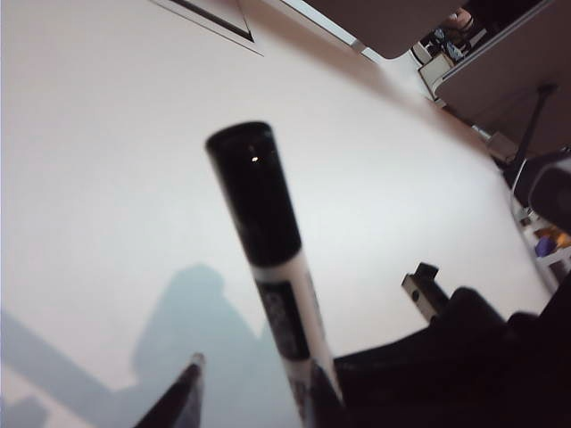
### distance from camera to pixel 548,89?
44.7 inches

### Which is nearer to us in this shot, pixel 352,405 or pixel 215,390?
pixel 352,405

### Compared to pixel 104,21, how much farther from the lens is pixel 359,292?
2.7 inches

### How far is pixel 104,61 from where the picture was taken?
11.0 inches

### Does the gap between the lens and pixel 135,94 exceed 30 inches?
no

